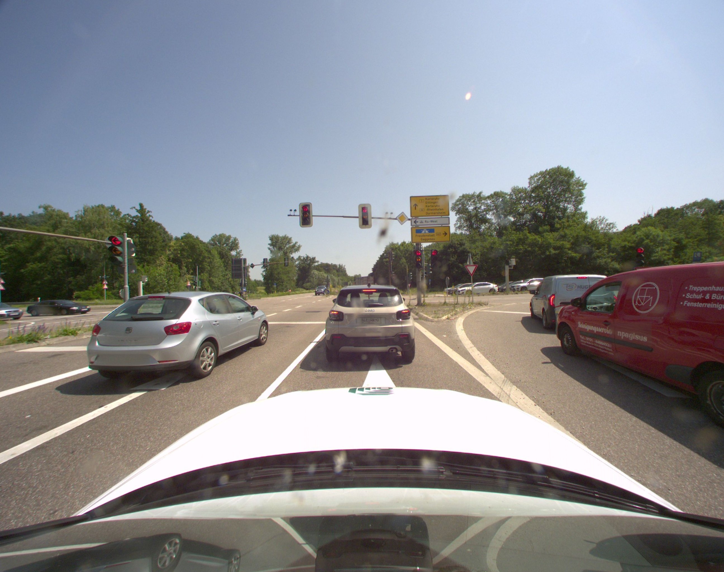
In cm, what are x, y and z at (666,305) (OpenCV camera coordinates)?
(386, 27, 349)

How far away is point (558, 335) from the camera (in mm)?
6289

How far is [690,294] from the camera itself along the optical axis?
3228mm

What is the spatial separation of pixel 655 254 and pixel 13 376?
222 feet

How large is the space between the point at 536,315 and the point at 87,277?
273 ft

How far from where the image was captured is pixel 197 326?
4.43 meters

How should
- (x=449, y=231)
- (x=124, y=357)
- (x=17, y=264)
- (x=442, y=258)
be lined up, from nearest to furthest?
(x=124, y=357) < (x=449, y=231) < (x=442, y=258) < (x=17, y=264)

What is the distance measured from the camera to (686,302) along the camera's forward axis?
3.26 m

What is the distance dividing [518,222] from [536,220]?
639cm

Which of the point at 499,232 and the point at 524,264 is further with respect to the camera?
the point at 499,232

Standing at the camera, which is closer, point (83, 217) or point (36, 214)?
point (83, 217)

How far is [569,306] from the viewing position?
5747mm

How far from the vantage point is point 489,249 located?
57.6 meters

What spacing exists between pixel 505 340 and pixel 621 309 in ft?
10.4

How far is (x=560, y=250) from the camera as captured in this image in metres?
44.0

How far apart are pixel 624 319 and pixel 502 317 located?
791 centimetres

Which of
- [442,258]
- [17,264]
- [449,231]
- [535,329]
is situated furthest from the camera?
[17,264]

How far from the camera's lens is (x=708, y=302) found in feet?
9.91

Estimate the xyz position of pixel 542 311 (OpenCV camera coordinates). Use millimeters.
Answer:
(6125, 921, 9449)

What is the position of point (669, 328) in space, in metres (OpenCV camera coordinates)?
(3.80, 0.54, 3.40)

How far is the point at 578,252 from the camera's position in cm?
4445

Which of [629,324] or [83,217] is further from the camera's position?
[83,217]

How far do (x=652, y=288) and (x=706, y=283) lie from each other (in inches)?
27.6
